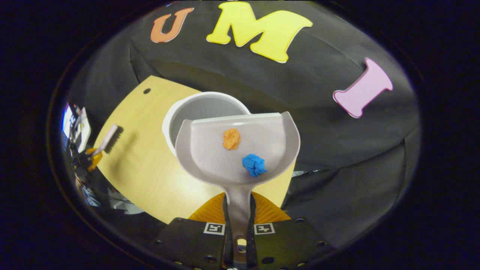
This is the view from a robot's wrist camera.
**Question:** gripper aperture needed for the blue scrap in cm? Answer in JSON.
**Answer:** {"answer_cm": 2.8}

